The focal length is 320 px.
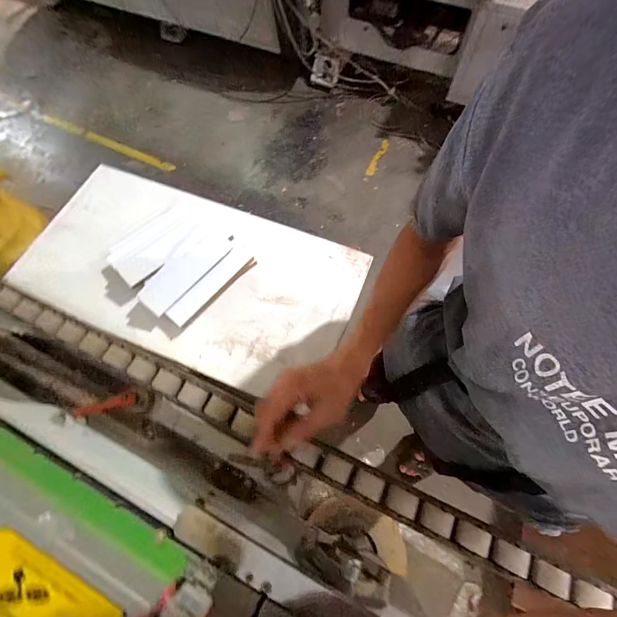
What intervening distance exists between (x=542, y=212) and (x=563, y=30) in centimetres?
9.2

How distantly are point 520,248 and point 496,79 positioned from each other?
4.37 inches

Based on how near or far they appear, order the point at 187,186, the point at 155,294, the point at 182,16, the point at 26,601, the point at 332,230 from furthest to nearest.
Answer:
1. the point at 182,16
2. the point at 187,186
3. the point at 332,230
4. the point at 155,294
5. the point at 26,601

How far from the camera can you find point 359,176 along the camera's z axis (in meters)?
1.800

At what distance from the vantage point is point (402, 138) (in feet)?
6.382

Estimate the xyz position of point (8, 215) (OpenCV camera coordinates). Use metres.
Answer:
(-1.298, -0.403, 1.370)

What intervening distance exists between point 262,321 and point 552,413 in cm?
46.0

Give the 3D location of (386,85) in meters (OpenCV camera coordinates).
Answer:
(0.490, -1.408, 1.993)

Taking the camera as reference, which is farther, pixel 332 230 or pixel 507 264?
pixel 332 230

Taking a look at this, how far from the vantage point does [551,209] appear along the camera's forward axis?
19.2cm

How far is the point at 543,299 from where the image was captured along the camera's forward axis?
0.211 meters

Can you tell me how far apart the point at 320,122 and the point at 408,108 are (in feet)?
2.080

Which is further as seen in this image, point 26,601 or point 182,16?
point 182,16

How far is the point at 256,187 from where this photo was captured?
1669 millimetres

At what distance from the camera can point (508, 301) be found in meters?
0.242

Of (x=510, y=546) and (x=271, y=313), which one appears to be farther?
(x=271, y=313)

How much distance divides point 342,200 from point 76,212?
1252 millimetres

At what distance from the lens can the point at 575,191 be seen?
0.177m

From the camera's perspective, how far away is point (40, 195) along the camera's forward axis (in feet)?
5.792

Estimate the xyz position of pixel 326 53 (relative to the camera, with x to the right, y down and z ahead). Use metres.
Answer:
(0.110, -1.579, 1.962)

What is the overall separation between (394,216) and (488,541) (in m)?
1.524

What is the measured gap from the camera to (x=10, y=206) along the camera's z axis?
1.368 m

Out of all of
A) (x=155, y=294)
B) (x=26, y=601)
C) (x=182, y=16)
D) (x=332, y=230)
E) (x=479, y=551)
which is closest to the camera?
(x=26, y=601)
